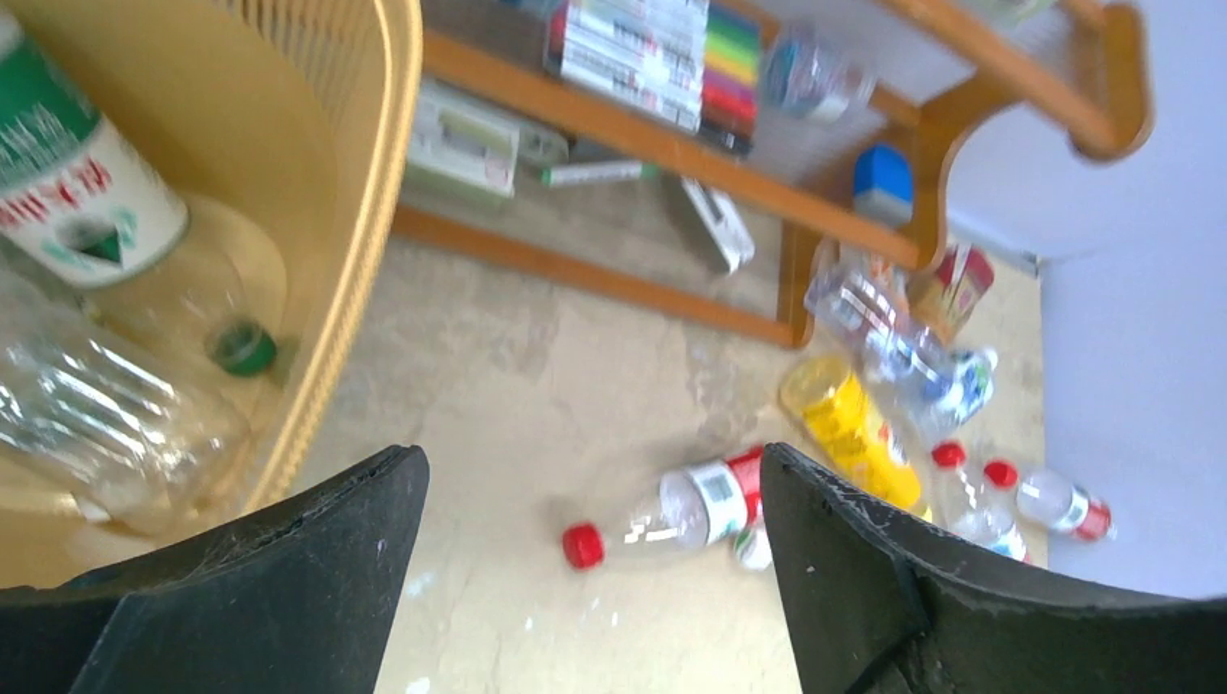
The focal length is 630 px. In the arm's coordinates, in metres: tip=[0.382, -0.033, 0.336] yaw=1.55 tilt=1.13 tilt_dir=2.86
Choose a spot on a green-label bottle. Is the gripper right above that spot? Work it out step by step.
Green-label bottle: at (74, 174)
Where the gripper would land: (377, 478)
Gap right in the image ~ -0.149 m
Gap up in the image ~ 0.117 m
Image right, in the arm's axes = (cos(yaw), sin(yaw)) = (cos(1.55), sin(1.55)) = (0.021, 1.000)
Image up, in the arm's axes = (-sin(yaw), cos(yaw)) = (-1.000, 0.021)
Move = gap right * image right + gap up * image up = -0.149 * (0.021, 1.000) + 0.117 * (-1.000, 0.021) = (-0.120, -0.147) m
Target = tip + move = (0.382, -0.033) + (-0.120, -0.147) = (0.262, -0.180) m
Distance to move = sqrt((-0.120)**2 + (-0.147)**2) = 0.190 m
Lined up (within 0.02 m)? 0.190 >= 0.02, so no
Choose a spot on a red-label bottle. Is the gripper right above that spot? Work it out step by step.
Red-label bottle: at (680, 506)
Where the gripper would land: (377, 478)
Gap right in the image ~ 0.218 m
Gap up in the image ~ -0.018 m
Image right, in the arm's axes = (cos(yaw), sin(yaw)) = (cos(1.55), sin(1.55)) = (0.021, 1.000)
Image up, in the arm's axes = (-sin(yaw), cos(yaw)) = (-1.000, 0.021)
Move = gap right * image right + gap up * image up = 0.218 * (0.021, 1.000) + (-0.018) * (-1.000, 0.021) = (0.023, 0.218) m
Target = tip + move = (0.382, -0.033) + (0.023, 0.218) = (0.405, 0.185) m
Distance to move = sqrt(0.023**2 + 0.218**2) = 0.219 m
Lined up (within 0.02 m)? 0.219 >= 0.02, so no
